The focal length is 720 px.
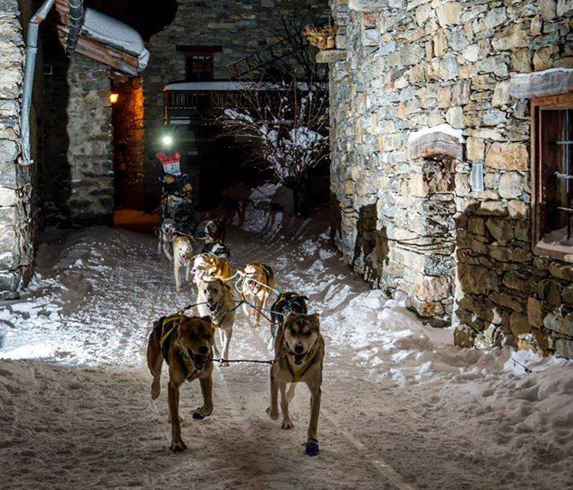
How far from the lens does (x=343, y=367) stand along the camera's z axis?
8.27 metres

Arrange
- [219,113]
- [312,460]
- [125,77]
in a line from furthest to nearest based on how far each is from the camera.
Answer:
[219,113]
[125,77]
[312,460]

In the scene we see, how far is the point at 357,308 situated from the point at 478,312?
266cm

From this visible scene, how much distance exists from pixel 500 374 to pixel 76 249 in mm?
10134

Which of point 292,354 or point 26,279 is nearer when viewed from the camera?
point 292,354

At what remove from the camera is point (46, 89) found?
16719 mm

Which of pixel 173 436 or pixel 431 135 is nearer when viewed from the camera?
pixel 173 436

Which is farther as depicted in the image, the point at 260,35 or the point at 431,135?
the point at 260,35

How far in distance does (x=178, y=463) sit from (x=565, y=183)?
452 cm

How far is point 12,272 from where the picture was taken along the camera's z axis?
427 inches

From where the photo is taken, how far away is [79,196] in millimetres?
17328

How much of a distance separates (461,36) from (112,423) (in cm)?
569

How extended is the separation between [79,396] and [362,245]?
719 centimetres

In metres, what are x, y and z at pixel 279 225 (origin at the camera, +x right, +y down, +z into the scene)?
(-0.19, -0.56, 20.83)

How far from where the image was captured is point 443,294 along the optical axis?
32.0ft

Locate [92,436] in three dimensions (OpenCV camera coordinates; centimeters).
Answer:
(-163, 161, 607)

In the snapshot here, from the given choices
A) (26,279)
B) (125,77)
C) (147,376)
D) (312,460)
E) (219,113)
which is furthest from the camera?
(219,113)

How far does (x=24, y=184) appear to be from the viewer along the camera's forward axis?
11.4m

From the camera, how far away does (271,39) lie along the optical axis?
27422 mm

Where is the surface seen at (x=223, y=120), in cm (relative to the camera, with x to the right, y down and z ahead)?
(-213, -424, 2445)

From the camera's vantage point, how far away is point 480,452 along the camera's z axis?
561cm

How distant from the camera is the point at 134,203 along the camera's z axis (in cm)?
2917

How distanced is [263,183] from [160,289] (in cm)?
1248
